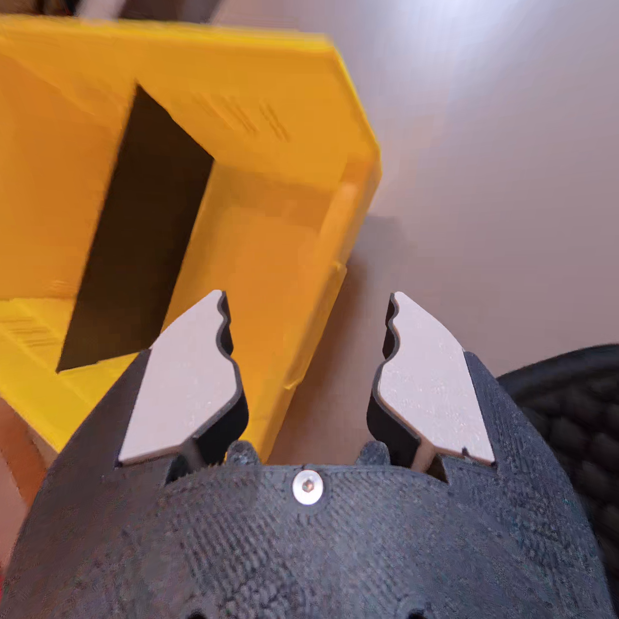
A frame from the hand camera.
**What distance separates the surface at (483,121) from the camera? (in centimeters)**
16.2 cm

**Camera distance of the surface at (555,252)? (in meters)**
0.148 m

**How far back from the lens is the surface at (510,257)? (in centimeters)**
15.6 cm

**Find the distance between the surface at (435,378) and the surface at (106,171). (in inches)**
13.4 in

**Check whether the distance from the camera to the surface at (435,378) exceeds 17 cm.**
No

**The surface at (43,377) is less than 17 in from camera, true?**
Yes

